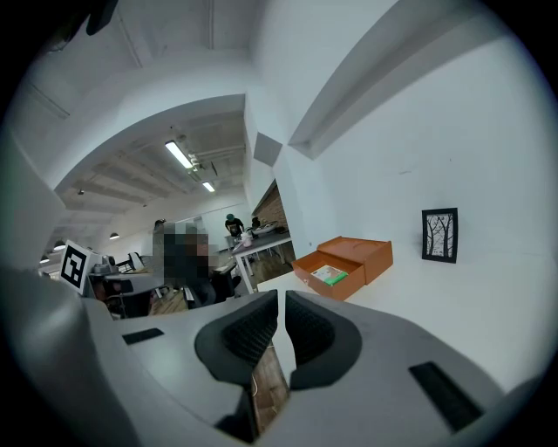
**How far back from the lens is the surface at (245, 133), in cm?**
267.7cm.

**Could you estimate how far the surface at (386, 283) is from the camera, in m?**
0.290m.

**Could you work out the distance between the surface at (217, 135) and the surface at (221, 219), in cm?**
332.8cm.

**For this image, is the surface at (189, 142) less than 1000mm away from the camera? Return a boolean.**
False

